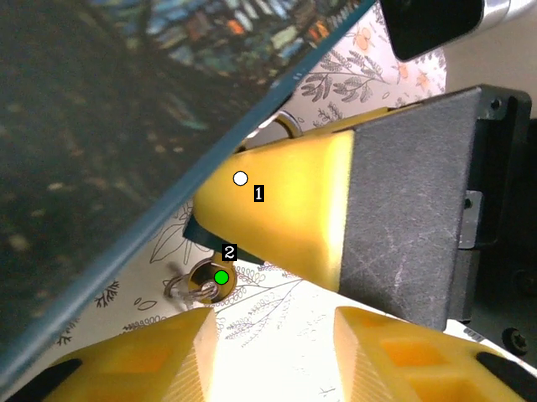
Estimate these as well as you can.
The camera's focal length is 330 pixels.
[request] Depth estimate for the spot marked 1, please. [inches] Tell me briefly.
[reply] Depth: 3.1 in.
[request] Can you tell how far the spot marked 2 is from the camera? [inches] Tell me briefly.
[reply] Looks like 4.6 in.
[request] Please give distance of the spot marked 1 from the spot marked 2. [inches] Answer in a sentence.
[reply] The distance is about 2.0 in.
